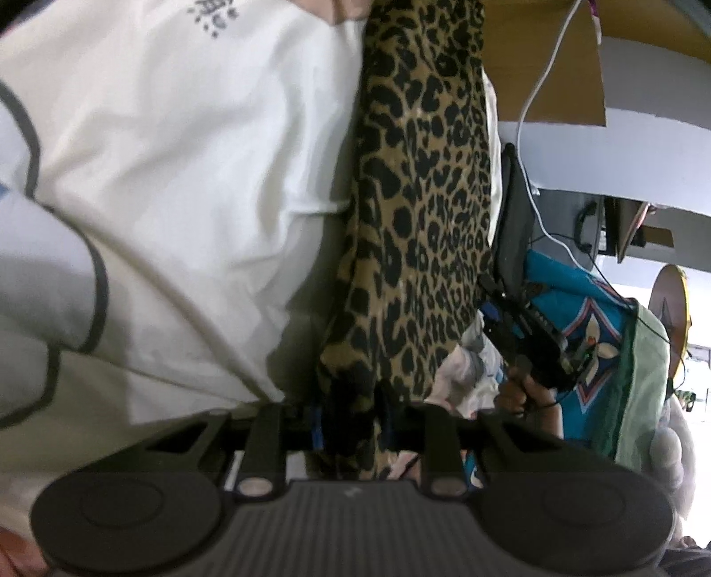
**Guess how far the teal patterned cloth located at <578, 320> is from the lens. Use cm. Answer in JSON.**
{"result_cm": 55}

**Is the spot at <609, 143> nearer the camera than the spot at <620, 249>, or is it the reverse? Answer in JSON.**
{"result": "spot at <609, 143>"}

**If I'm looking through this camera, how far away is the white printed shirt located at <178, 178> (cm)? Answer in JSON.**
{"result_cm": 9}

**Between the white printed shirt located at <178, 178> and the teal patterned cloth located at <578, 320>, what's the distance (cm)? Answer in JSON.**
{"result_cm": 69}

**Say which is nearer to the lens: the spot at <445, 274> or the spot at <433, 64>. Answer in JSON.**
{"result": "spot at <433, 64>"}

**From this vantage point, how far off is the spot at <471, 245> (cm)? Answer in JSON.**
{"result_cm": 34}

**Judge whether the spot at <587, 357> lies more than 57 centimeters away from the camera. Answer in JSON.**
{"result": false}

